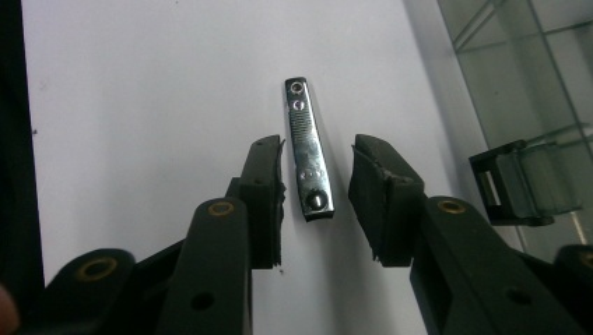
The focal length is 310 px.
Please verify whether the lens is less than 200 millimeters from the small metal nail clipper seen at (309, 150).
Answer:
Yep.
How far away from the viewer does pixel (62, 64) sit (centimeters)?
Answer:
13.2 centimeters from the camera.
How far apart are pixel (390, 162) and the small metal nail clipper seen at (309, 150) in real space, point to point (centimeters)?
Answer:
Close to 3.9 centimeters.
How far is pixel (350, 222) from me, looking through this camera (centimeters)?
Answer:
11.8 centimeters or so.
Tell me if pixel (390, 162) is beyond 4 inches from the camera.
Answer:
Nope.
